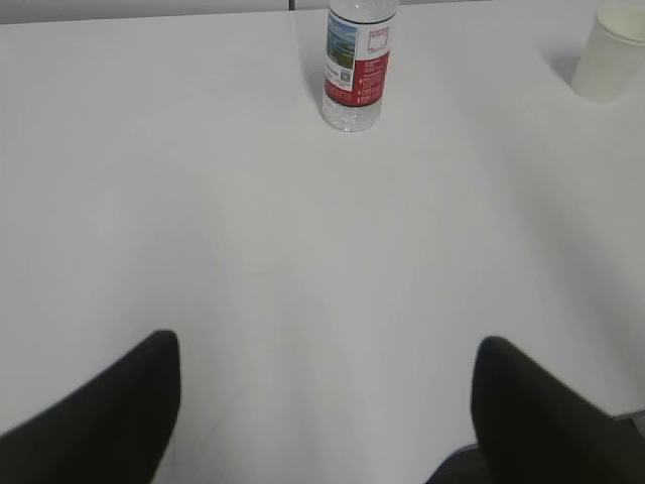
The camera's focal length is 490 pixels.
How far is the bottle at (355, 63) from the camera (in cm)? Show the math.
Actual size ≈ 5.6 cm
Opposite edges: (327, 60), (386, 67)
Apparent size = √((386 - 327)² + (67 - 60)²) = 59 px
Depth = focal length · actual size / apparent size = 490 · 5.6 / 59 = 46.5 cm
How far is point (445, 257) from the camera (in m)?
0.413
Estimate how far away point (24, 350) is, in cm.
34.9
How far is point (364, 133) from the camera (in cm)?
51.3
